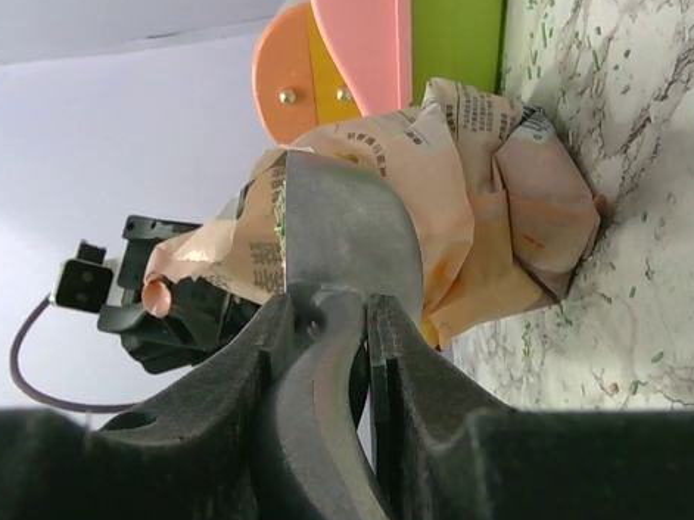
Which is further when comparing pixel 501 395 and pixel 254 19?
pixel 254 19

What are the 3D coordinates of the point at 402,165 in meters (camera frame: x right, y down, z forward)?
(0.026, -0.044, 0.269)

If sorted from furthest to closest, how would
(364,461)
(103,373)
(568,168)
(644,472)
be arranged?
1. (103,373)
2. (568,168)
3. (364,461)
4. (644,472)

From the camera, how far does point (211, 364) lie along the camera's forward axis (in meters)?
0.097

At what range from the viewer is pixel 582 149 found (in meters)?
0.302

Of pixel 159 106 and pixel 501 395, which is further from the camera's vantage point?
pixel 159 106

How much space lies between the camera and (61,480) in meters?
0.032

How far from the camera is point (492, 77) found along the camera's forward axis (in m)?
0.460

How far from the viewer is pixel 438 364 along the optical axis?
97 millimetres

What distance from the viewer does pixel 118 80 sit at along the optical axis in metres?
1.048

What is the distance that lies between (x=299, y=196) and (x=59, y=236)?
1014 millimetres

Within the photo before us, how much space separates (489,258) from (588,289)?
57 mm

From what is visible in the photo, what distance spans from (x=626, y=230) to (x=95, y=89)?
1.032 meters

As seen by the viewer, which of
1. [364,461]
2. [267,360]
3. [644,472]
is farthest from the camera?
[267,360]

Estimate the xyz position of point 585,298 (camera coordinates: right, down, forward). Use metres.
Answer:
(0.132, 0.021, 0.317)

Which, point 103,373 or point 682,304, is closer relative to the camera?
point 682,304

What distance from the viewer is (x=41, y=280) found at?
104.0cm

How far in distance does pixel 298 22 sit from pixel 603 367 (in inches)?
22.01

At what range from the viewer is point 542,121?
0.322 metres

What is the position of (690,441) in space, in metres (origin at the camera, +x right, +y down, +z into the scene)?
(0.020, 0.010, 0.033)

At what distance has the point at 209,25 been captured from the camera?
3.338 ft

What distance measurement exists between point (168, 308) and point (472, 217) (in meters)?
0.237

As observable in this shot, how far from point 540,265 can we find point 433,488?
0.273 meters
